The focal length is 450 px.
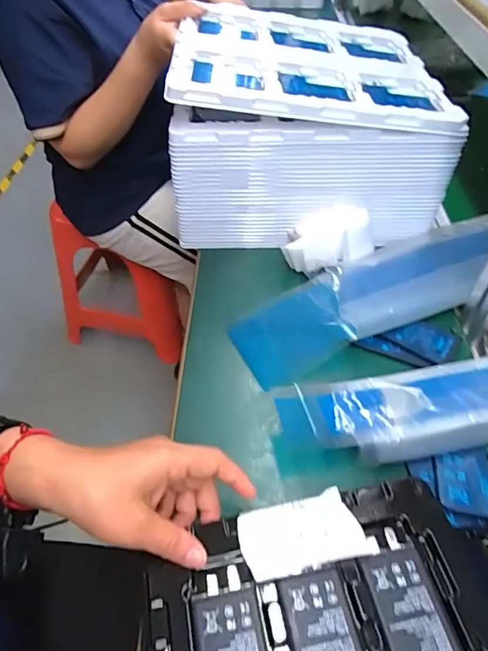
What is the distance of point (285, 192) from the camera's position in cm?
50.4

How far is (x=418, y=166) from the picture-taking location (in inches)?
18.80

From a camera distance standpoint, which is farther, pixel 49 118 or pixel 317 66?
pixel 49 118

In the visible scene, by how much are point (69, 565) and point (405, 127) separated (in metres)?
0.667

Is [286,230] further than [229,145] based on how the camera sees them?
Yes

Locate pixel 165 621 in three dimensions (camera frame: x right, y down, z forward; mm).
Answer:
(-52, 188, 315)

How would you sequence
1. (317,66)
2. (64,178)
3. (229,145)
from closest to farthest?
(229,145)
(317,66)
(64,178)

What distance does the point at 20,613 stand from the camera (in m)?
0.416

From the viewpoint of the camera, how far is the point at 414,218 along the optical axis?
0.532 meters

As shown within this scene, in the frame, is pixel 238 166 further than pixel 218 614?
Yes

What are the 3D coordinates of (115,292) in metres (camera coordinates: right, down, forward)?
(-0.444, -0.131, 1.515)

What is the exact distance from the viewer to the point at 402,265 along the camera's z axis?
1.650 feet

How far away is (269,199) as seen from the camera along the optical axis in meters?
0.510

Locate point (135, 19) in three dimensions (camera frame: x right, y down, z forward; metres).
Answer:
(-0.180, -0.514, 0.675)

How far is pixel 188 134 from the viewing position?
0.445 metres

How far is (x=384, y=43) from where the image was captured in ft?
1.892

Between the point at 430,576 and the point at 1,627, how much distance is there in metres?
0.324

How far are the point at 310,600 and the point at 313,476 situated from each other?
0.326 ft

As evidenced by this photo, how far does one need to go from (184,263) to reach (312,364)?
0.513 m

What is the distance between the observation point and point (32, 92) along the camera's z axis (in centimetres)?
60.6

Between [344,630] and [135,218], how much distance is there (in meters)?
0.752

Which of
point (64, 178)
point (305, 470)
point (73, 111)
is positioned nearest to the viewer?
point (305, 470)

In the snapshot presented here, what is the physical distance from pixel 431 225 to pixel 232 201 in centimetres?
25.0
